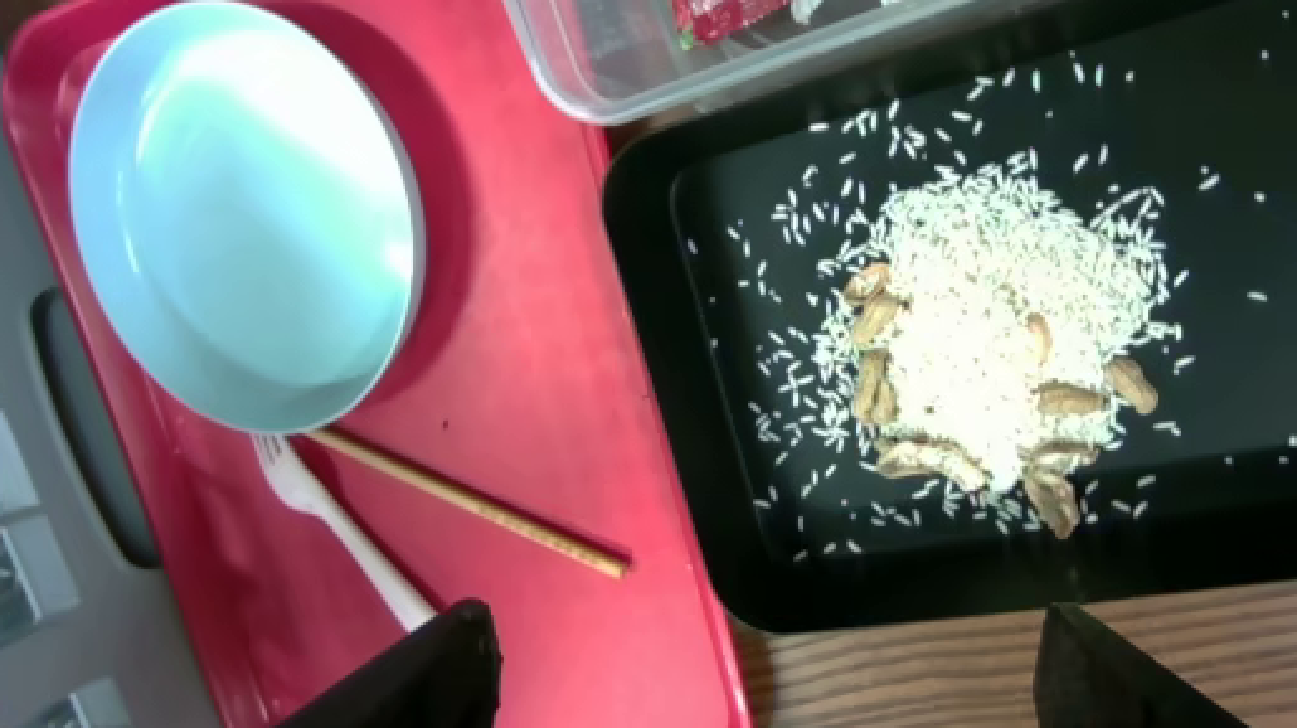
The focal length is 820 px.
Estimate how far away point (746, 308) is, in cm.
31.7
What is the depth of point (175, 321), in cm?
38.2
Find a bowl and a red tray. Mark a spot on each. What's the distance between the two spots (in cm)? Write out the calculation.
Bowl: pixel (245, 200), depth: about 36.3 cm
Red tray: pixel (512, 404), depth: about 35.5 cm
Offset in the image plane: about 15.2 cm
Depth offset = 36.3 - 35.5 = 0.8 cm
Straight-line distance = sqrt(offset in the image plane^2 + depth offset^2) = sqrt(15.2^2 + 0.8^2) = 15.2 cm
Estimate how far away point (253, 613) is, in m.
0.423
